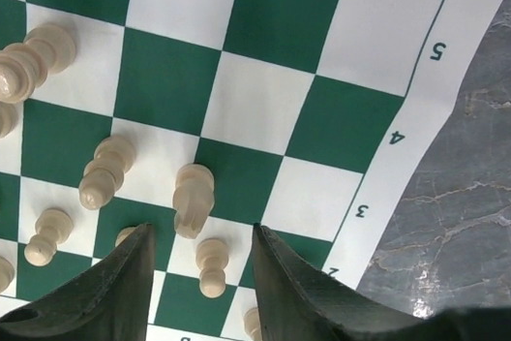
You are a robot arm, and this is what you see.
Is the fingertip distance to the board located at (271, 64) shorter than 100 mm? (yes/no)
Yes.
